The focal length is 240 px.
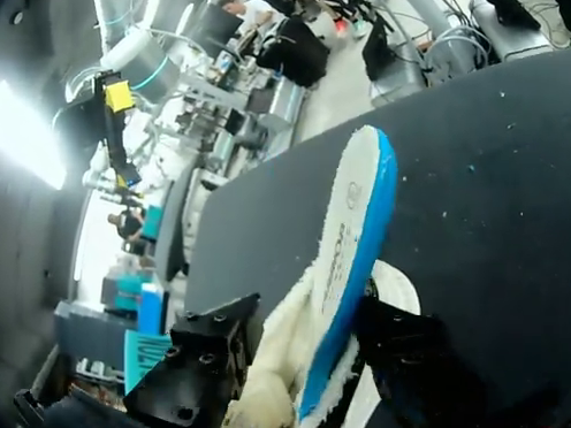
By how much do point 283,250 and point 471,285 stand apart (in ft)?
0.645

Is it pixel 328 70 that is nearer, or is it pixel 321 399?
pixel 321 399

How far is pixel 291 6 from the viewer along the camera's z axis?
2.597m

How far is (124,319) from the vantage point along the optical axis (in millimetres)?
1335

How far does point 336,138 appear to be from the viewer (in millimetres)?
251

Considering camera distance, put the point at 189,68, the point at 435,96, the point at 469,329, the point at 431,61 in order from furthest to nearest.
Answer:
1. the point at 189,68
2. the point at 431,61
3. the point at 435,96
4. the point at 469,329

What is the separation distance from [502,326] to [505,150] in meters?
0.106

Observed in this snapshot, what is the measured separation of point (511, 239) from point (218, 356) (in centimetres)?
15.2

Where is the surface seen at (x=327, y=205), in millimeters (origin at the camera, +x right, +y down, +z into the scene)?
(40, -8, 231)

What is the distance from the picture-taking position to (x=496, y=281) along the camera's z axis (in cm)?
9.2

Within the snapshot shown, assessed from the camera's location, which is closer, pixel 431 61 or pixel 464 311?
pixel 464 311

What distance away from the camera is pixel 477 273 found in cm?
10.3

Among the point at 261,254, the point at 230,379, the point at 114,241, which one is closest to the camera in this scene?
the point at 230,379

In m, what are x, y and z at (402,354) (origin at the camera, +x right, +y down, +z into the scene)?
(0.037, 0.046, 0.063)

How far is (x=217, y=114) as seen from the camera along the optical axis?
11.985 feet

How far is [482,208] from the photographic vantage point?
0.359 feet

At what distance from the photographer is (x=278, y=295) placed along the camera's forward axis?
25.5 centimetres

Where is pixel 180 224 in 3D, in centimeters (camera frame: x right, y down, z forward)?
(-53.2, 5.5, 114.9)

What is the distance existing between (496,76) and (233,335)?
229mm

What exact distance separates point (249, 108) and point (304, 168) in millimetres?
1699

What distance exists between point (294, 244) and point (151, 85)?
16.38 inches

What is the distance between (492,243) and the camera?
100 millimetres

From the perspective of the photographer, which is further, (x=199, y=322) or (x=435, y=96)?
(x=435, y=96)
